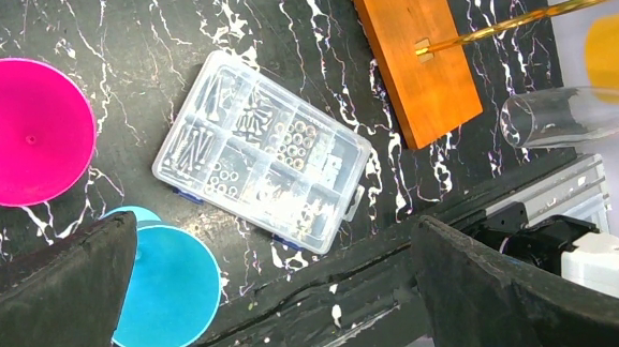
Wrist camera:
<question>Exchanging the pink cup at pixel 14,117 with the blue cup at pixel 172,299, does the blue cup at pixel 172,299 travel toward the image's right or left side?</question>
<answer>Left.</answer>
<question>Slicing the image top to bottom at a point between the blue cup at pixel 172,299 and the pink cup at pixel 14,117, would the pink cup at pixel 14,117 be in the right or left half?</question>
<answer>Left.</answer>
